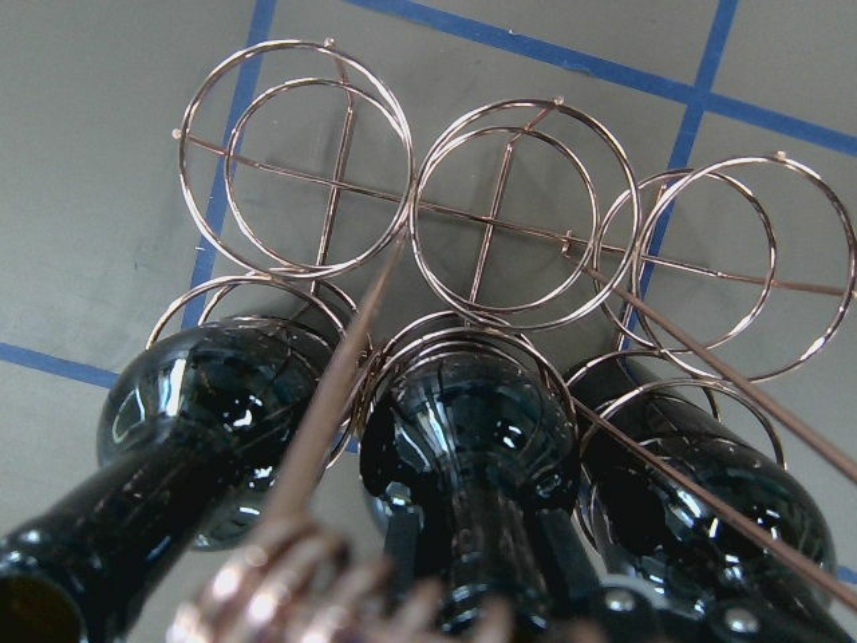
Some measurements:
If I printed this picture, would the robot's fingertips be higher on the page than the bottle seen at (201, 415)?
No.
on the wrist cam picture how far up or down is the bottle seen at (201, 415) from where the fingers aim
The bottle seen at (201, 415) is 3.2 cm up.
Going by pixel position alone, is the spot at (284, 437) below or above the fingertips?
In the image, the spot at (284, 437) is above the fingertips.
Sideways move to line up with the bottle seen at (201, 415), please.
About 7.6 cm left.
